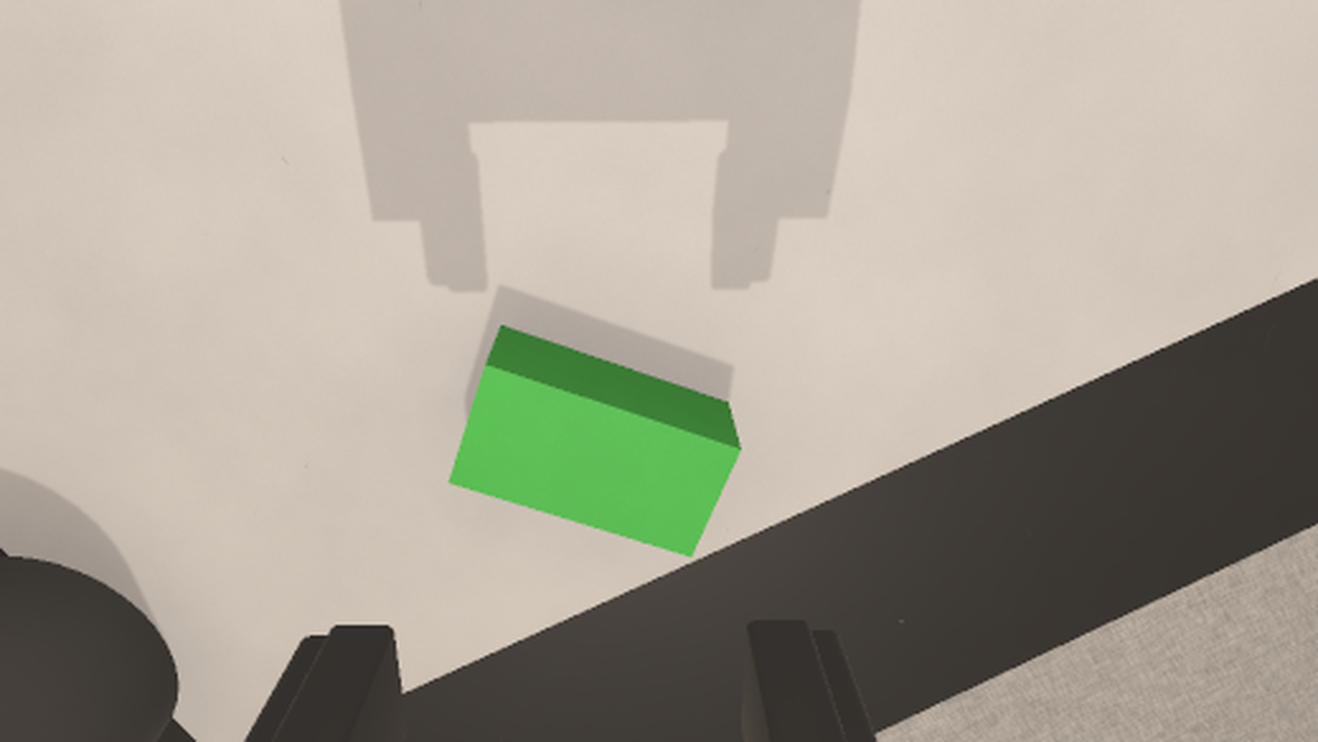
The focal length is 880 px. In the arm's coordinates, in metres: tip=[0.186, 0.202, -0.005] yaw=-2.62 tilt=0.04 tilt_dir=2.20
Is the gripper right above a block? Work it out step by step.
Block: pixel (595, 443)
Where the gripper would land: (590, 448)
Gap right in the picture ≈ 0.001 m
Gap up in the picture ≈ 0.002 m
Picture right, in the arm's axes = (cos(yaw), sin(yaw)) = (cos(-2.62), sin(-2.62)) = (-0.867, -0.498)
Picture up, in the arm's axes = (-sin(yaw), cos(yaw)) = (0.498, -0.867)
Move = gap right * picture right + gap up * picture up = 0.001 * (-0.867, -0.498) + 0.002 * (0.498, -0.867) = (0.000, -0.002) m
New position = tip + move = (0.186, 0.202) + (0.000, -0.002) = (0.186, 0.200) m
Length of the move = sqrt(0.000^2 + (-0.002)^2) = 0.002 m
Lined up (within 0.02 m)? 0.002 < 0.02, so yes
